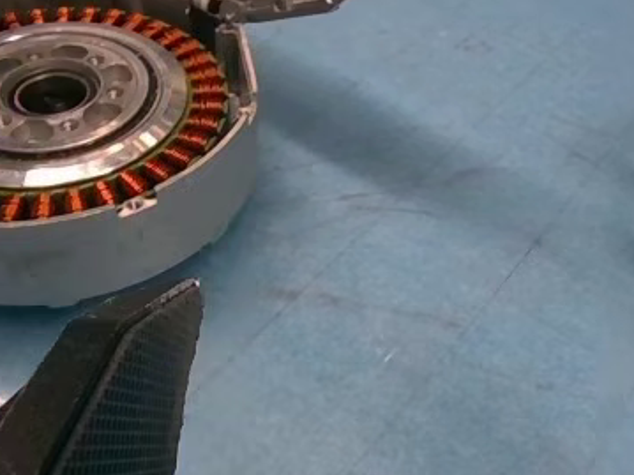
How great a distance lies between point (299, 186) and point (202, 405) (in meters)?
0.069

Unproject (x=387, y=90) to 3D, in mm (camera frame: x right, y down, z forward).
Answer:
(23, -48, 224)

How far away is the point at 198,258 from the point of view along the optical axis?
0.580ft

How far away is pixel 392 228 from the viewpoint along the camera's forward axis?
0.187 metres

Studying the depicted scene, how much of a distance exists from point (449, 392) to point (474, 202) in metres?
0.061

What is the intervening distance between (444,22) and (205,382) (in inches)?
6.47

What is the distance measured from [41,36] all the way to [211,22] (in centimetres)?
4.3

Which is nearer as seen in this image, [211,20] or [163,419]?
[163,419]

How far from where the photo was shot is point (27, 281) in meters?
0.145

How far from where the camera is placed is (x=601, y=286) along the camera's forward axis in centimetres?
17.7

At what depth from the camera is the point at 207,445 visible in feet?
0.478

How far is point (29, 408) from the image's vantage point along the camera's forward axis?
69 millimetres

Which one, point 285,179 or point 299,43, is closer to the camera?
point 285,179

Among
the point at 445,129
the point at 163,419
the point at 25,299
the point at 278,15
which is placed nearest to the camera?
the point at 163,419

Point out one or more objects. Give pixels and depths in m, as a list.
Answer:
- motor housing (36, 135): 0.159 m

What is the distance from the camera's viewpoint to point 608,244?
0.612 feet

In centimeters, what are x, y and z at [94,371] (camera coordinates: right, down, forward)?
(-2.3, 1.4, 7.3)

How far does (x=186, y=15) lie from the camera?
0.192m
